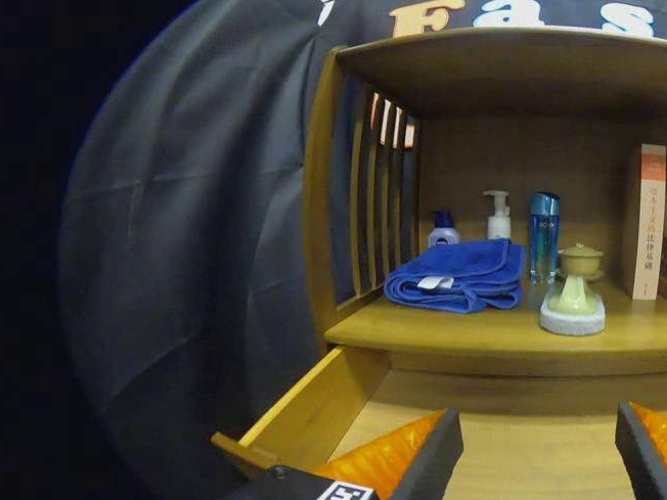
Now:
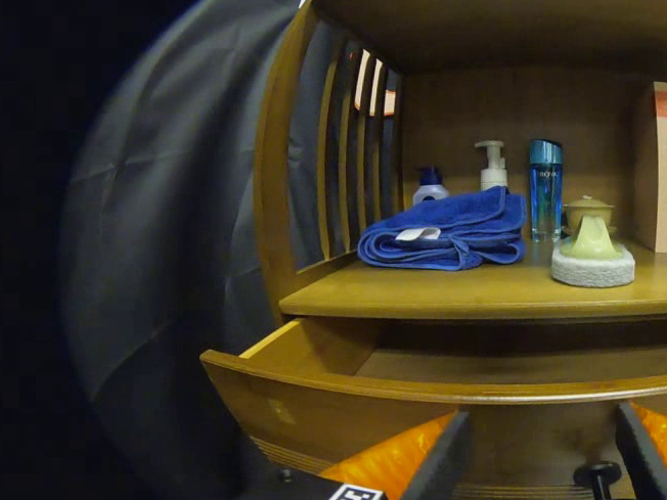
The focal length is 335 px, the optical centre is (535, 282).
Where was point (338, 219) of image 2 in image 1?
[366, 257]
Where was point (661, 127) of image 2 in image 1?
[644, 188]
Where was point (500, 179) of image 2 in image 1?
[504, 227]
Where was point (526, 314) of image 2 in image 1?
[516, 355]
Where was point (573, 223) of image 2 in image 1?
[564, 271]
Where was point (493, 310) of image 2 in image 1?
[493, 351]
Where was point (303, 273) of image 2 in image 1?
[342, 309]
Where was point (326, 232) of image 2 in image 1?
[357, 269]
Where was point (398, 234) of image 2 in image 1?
[419, 281]
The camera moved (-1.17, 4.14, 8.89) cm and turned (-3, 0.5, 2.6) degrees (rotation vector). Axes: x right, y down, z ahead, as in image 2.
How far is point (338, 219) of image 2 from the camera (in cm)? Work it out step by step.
Match in image 1: (366, 257)
Lens distortion: too large to triangulate
Depth by eye ≈ 35.9 cm
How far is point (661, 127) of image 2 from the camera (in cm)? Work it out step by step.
Match in image 1: (644, 188)
Lens distortion: too large to triangulate
Depth by eye ≈ 38.0 cm
